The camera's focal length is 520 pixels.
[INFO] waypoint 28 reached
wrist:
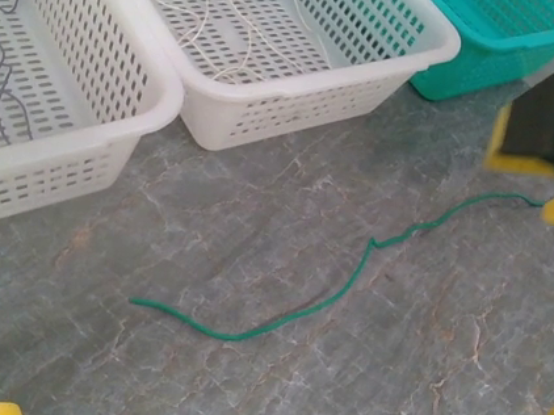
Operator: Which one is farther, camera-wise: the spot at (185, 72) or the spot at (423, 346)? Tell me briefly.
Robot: I think the spot at (423, 346).
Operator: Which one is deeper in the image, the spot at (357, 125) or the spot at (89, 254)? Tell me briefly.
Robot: the spot at (357, 125)
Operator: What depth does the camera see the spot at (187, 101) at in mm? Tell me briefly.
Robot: 398 mm.
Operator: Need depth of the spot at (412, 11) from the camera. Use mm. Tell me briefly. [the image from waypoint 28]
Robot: It's 477 mm away.
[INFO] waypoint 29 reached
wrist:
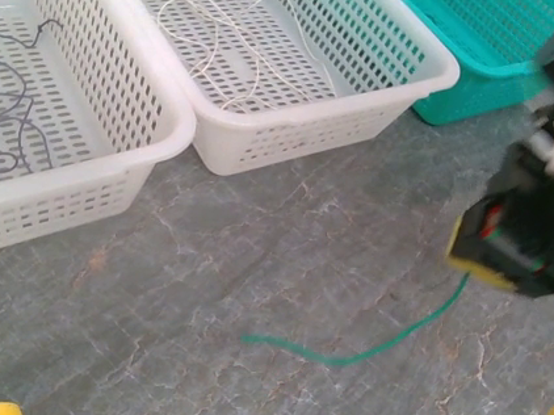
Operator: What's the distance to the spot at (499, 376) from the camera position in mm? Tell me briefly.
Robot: Maybe 404 mm.
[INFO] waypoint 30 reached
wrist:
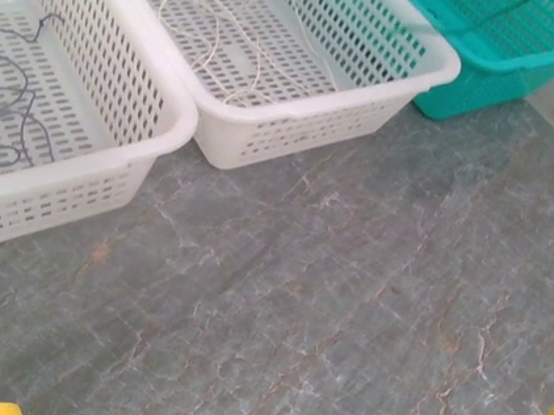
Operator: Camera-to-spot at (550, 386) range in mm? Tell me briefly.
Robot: Somewhere near 408 mm.
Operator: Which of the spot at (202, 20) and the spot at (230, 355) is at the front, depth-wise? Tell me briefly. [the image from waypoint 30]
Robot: It looks like the spot at (230, 355) is nearer.
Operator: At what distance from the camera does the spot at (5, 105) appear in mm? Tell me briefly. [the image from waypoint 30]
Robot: I'd estimate 437 mm.
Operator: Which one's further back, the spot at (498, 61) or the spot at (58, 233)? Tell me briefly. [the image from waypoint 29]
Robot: The spot at (498, 61) is further away.
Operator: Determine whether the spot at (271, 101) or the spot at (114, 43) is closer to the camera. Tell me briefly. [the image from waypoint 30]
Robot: The spot at (114, 43) sits closer.
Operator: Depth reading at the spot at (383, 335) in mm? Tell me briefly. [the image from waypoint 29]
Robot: Close to 401 mm.
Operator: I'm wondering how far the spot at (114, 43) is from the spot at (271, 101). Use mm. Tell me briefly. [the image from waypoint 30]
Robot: Somewhere around 168 mm.
